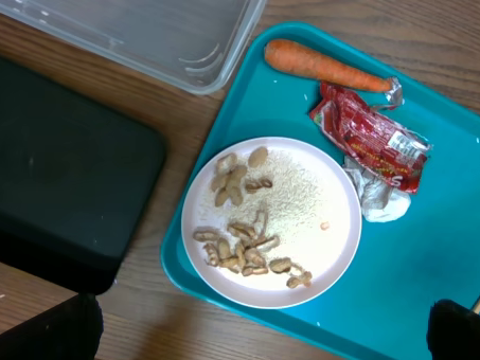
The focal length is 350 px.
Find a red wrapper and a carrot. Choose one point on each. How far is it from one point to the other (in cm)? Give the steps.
Red wrapper: at (372, 138), depth: about 34.6 cm
Carrot: at (291, 57), depth: about 31.7 cm
Gap in the image plane: about 10.9 cm
Depth gap = 34.6 - 31.7 = 2.9 cm
Total distance = sqrt(gap in the image plane^2 + depth gap^2) = sqrt(10.9^2 + 2.9^2) = 11.3 cm
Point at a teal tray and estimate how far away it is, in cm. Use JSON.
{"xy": [430, 255], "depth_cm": 39.3}
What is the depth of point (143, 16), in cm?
32.9
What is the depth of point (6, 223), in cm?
36.5
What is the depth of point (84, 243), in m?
0.373
